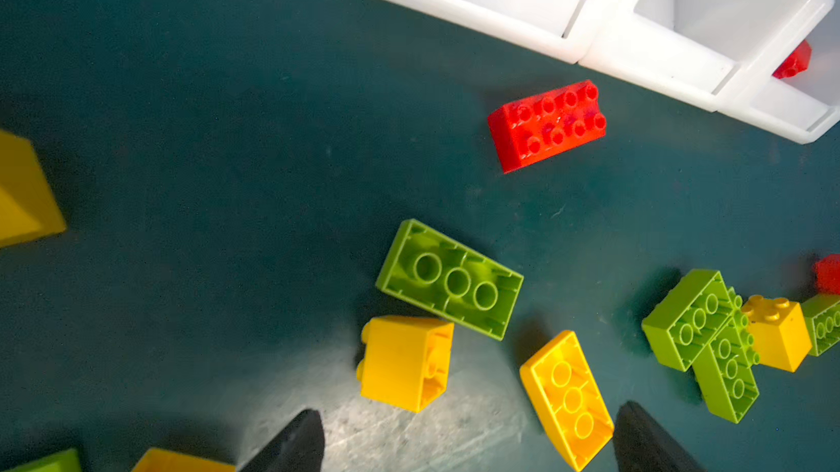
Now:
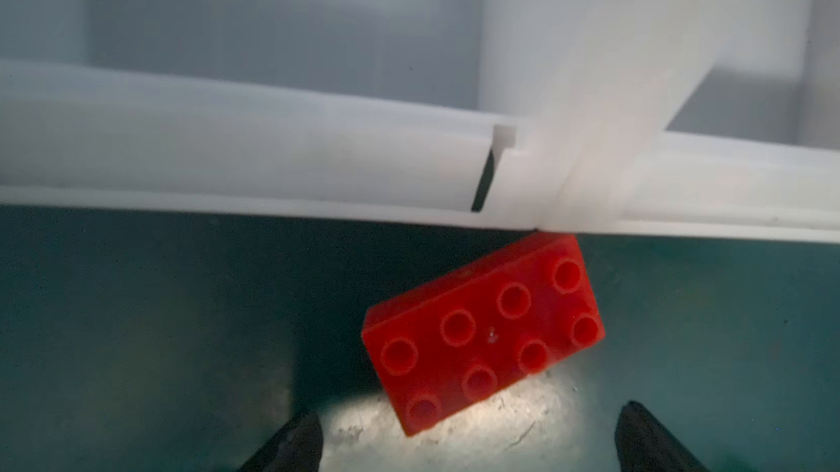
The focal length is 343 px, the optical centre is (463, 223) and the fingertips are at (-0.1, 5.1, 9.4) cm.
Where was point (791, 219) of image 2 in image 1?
[679, 77]
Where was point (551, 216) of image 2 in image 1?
[587, 55]
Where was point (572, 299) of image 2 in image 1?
[593, 105]
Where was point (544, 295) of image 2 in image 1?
[583, 102]
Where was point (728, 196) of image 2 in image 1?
[655, 56]
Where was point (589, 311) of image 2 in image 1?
[600, 113]
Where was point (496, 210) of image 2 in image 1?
[570, 42]
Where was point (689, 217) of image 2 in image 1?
[639, 68]
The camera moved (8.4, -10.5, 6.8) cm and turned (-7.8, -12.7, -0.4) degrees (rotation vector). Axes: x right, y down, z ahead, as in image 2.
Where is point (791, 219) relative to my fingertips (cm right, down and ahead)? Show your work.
Same point in image 1: (679, 77)
Lens distortion: small, but non-square pixels can throw off triangulation
Depth by eye ≈ 9.2 cm
Right of the camera = (x - centre x) · depth / focal length = (791 - 463) · 9.2 / 343 = 8.8 cm
Down from the camera = (y - centre y) · depth / focal length = (219 - 223) · 9.2 / 343 = -0.1 cm
From the fingertips = (right, down, depth) - fingertips = (8.8, -0.1, 9.2) - (-0.1, 5.1, 9.4) = (8.9, -5.2, -0.2) cm
If I closed now, would that point be between the fingertips? no
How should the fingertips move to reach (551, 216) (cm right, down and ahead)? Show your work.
Same point in image 1: (587, 55)
Lens distortion: small, but non-square pixels can throw off triangulation
Depth by eye ≈ 7.9 cm
Right of the camera = (x - centre x) · depth / focal length = (551 - 463) · 7.9 / 343 = 2.0 cm
Down from the camera = (y - centre y) · depth / focal length = (216 - 223) · 7.9 / 343 = -0.2 cm
From the fingertips = (right, down, depth) - fingertips = (2.0, -0.2, 7.9) - (-0.1, 5.1, 9.4) = (2.1, -5.3, -1.5) cm
If I closed now, would that point be between the fingertips? no
